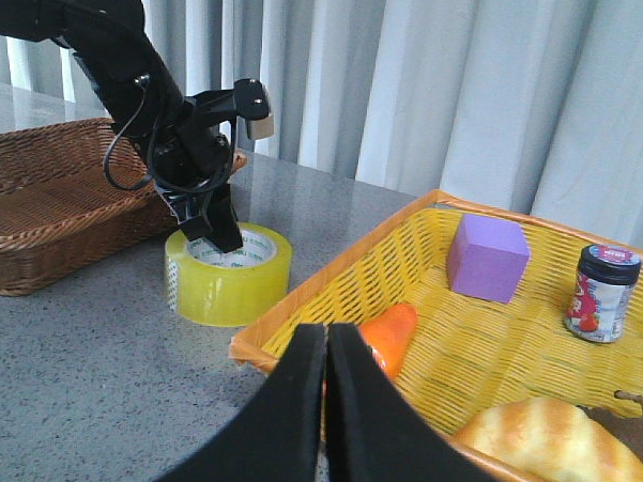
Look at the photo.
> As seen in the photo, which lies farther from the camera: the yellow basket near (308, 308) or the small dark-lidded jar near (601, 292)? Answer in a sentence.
Measured from the camera, the farther of the yellow basket near (308, 308) and the small dark-lidded jar near (601, 292) is the small dark-lidded jar.
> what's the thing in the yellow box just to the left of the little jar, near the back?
it's a purple cube.
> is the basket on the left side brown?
yes, it's brown
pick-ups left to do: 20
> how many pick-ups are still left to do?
there are 20 pick-ups left to do.
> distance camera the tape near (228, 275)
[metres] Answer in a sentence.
The tape near (228, 275) has a depth from the camera of 0.431 m.
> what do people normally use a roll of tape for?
it's used for sticking things together or sealing packages.
